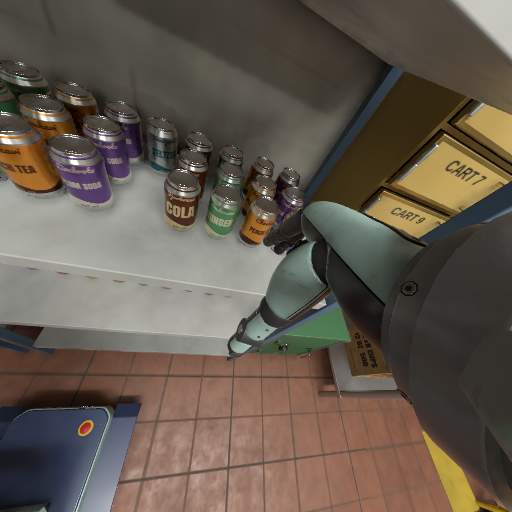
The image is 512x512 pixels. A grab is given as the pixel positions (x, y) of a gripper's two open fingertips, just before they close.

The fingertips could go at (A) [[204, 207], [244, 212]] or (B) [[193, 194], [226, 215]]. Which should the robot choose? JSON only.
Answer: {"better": "A", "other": "finger_hits_object"}

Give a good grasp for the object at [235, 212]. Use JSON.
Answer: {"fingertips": [[204, 198], [244, 212]]}

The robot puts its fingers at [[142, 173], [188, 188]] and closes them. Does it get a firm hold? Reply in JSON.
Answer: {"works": false, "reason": "finger_hits_object"}

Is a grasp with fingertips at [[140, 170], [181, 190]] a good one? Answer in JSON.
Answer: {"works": false, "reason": "finger_hits_object"}

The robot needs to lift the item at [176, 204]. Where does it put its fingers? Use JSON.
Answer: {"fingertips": [[158, 188], [205, 197]]}

